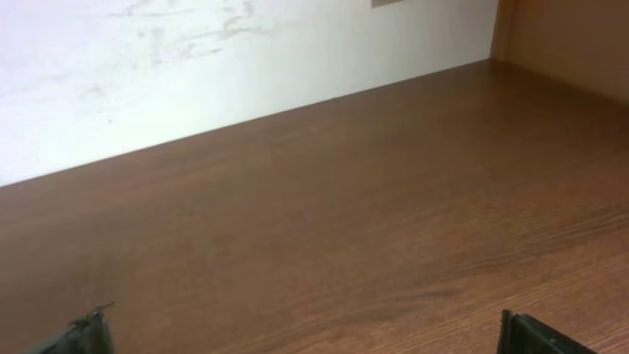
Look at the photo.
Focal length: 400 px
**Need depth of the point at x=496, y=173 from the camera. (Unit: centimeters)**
42.9 cm

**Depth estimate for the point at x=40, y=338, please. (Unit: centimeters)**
31.5 cm

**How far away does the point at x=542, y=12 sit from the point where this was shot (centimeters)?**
62.4 cm

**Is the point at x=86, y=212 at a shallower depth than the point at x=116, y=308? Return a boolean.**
False

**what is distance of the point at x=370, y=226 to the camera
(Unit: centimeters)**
38.1 cm

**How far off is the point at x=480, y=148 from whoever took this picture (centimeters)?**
47.7 cm

